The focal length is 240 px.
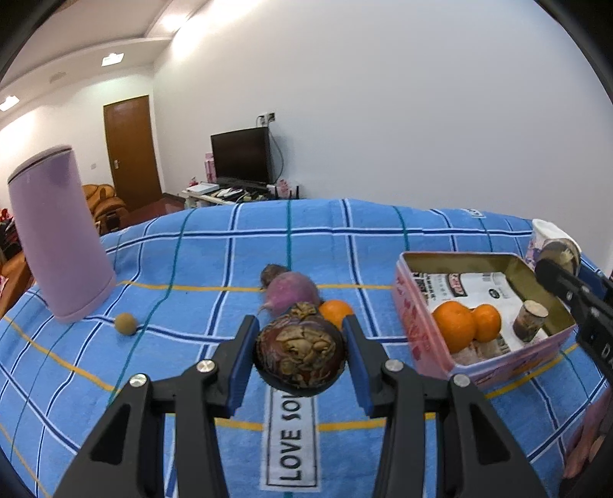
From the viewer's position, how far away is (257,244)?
30.0 centimetres

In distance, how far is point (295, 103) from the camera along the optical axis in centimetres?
135.8

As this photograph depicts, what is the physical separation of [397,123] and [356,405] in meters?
1.31

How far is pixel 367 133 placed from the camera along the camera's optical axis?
1.16 metres

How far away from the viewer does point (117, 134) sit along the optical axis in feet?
8.62

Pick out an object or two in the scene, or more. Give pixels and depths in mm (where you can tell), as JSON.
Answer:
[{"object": "blue checked cloth", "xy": [215, 261], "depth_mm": 292}, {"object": "small brown fruit", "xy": [125, 324], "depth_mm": 191}, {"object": "tall lilac container", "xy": [58, 238]}, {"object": "purple root", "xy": [293, 293], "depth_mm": 198}, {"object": "short cane stub", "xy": [531, 326]}, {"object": "pink tin", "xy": [420, 345], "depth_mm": 163}]

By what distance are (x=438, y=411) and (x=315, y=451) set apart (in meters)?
0.10

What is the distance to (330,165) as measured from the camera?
1.42 m

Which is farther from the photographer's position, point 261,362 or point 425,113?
point 425,113

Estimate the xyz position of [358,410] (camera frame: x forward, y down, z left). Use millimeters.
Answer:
(140, 106, -42)

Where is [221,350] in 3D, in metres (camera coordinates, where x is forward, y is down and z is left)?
(0.087, 0.036, 0.032)

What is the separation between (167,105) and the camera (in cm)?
253.8

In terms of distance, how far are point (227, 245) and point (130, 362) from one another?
190 mm

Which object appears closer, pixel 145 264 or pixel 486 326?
pixel 486 326

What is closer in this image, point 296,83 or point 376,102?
point 376,102

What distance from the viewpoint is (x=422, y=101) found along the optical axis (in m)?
0.86

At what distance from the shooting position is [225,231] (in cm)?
30.8

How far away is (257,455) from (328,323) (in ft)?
0.35
